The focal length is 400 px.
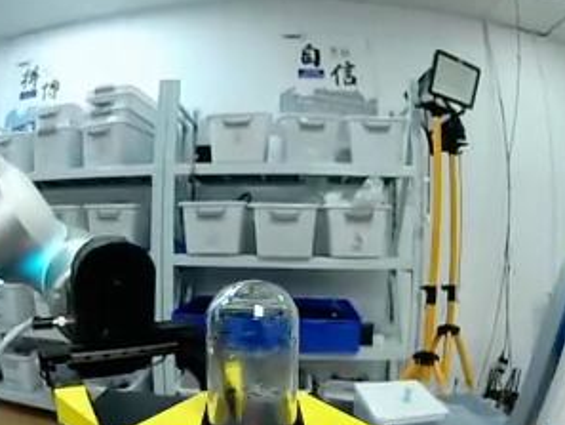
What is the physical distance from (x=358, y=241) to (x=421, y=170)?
0.45 m

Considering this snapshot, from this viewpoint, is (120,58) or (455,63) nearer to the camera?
(455,63)

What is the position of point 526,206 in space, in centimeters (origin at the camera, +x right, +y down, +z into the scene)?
(163.1, -7.4, 233.5)

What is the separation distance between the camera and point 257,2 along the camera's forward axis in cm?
243.9

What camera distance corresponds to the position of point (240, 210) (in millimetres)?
1743

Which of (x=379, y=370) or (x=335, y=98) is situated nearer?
(x=379, y=370)

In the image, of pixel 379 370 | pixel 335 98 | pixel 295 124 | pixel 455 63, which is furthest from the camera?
pixel 335 98

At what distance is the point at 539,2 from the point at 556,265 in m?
1.81

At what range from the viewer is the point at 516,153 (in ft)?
7.75

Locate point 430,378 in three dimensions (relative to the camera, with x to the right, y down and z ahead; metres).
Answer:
(0.676, 0.721, 1.599)

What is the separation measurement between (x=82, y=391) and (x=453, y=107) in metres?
1.82

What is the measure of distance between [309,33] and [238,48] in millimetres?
462

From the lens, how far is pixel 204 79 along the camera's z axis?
2397mm

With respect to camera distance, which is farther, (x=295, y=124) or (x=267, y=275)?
(x=267, y=275)

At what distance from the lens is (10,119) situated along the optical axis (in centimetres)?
238.6

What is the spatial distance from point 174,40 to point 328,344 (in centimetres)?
207.5

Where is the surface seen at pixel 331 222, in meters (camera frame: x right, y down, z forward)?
(0.215, 0.039, 1.741)

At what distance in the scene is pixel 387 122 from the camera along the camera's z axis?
181.2 centimetres

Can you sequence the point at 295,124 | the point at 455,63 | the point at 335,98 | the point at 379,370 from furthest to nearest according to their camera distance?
the point at 335,98, the point at 379,370, the point at 295,124, the point at 455,63

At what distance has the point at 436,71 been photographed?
1.51 meters

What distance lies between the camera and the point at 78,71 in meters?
2.42

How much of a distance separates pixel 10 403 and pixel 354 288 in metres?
2.23

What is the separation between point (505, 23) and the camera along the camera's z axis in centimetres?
240.7
